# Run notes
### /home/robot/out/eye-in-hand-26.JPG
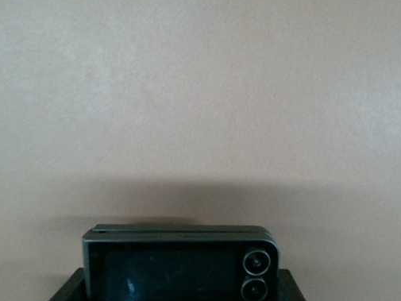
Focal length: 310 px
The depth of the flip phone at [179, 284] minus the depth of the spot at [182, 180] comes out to -3.9 centimeters.
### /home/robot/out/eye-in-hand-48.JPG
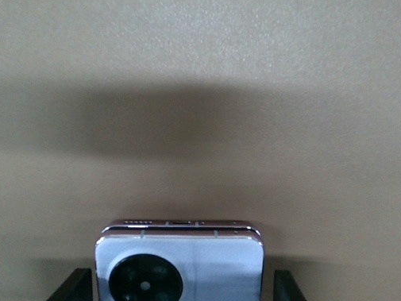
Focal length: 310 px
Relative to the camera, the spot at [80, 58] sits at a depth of 12.5 centimeters.
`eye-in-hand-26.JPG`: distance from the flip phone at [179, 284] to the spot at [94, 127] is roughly 9.2 centimeters
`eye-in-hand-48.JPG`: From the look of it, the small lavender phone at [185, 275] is 13.3 centimeters from the camera.
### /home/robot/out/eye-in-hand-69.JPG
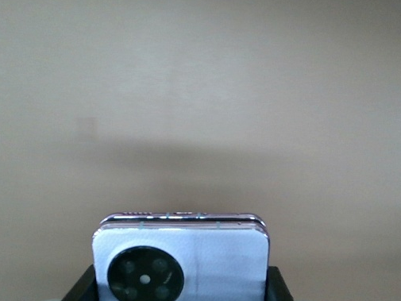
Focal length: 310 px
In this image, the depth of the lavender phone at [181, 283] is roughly 12.8 centimeters.
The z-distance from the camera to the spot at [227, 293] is 13.2 centimeters.
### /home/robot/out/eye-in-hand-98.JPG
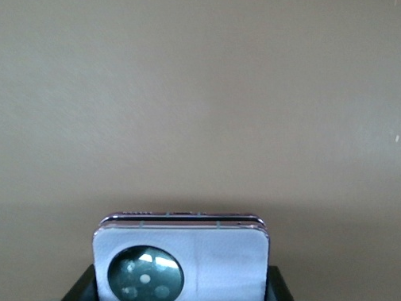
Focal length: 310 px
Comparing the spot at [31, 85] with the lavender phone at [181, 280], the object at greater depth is the spot at [31, 85].
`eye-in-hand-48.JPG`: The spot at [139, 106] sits 13.0 centimeters from the camera.
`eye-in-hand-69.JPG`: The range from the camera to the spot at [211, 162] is 37.8 centimeters.
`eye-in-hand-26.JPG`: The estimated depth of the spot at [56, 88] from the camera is 16.3 centimeters.
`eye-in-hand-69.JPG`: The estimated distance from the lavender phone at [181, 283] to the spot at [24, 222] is 32.3 centimeters.
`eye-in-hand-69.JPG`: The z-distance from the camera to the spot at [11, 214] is 37.2 centimeters.
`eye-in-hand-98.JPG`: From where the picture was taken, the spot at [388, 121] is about 29.1 centimeters away.
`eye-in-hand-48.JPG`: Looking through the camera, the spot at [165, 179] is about 13.8 centimeters away.
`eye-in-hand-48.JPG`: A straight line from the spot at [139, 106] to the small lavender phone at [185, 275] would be 7.6 centimeters long.
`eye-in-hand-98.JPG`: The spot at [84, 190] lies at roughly 24.9 centimeters from the camera.
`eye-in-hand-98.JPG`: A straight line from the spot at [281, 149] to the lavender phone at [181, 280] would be 17.6 centimeters long.
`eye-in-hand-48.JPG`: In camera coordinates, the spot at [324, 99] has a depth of 13.0 centimeters.
